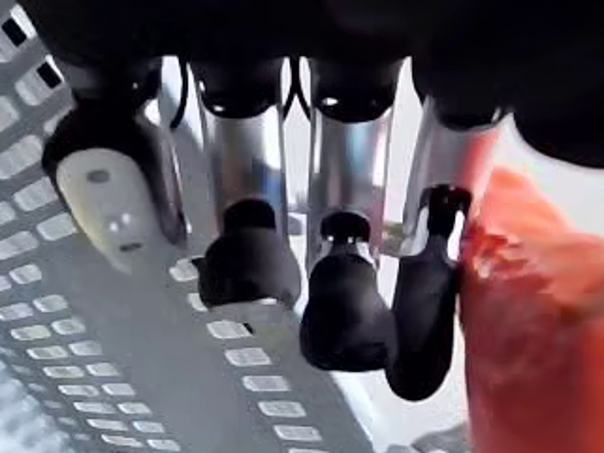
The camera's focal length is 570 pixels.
Is the spot at pixel (53, 85) nearer to the camera than the spot at pixel (249, 380), or the other way round?
The spot at pixel (53, 85), I think.

I want to know how far the spot at pixel (222, 91) is from the camera.
That's 103 millimetres.

Distance of the spot at pixel (275, 314) from the lens?
Depth: 113 millimetres.

